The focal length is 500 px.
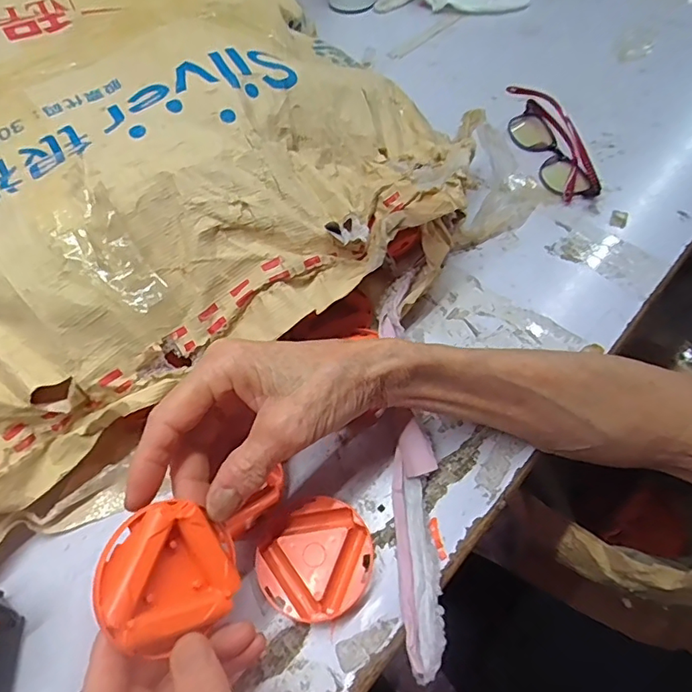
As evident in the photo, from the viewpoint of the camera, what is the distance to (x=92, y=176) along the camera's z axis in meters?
0.29

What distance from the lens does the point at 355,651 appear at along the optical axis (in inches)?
10.53

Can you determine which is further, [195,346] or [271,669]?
[195,346]

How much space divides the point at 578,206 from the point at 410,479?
29.3 centimetres

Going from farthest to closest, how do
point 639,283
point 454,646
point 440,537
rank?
1. point 454,646
2. point 639,283
3. point 440,537

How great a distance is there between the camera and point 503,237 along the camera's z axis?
42.4 cm

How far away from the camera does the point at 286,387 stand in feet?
0.80

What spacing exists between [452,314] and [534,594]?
34.8 cm

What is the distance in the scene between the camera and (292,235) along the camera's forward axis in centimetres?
32.1

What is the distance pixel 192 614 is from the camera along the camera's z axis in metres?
0.22

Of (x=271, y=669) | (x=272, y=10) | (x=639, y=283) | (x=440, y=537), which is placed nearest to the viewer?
(x=271, y=669)

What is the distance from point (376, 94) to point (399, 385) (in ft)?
0.88

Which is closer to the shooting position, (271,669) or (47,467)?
(271,669)

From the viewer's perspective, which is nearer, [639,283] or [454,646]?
[639,283]

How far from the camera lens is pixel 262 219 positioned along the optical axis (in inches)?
12.17

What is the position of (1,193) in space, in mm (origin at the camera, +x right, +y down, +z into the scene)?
(-201, -89, 295)

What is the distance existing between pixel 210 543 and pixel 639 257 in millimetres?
379

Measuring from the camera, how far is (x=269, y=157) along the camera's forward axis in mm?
323

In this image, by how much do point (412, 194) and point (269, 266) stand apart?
0.354 feet

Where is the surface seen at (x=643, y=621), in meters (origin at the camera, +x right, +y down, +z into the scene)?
(0.453, 0.420, 0.766)

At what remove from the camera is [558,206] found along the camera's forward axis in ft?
1.45

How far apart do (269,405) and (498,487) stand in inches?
6.19

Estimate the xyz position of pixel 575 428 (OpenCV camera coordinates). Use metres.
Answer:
(0.134, 0.048, 0.292)
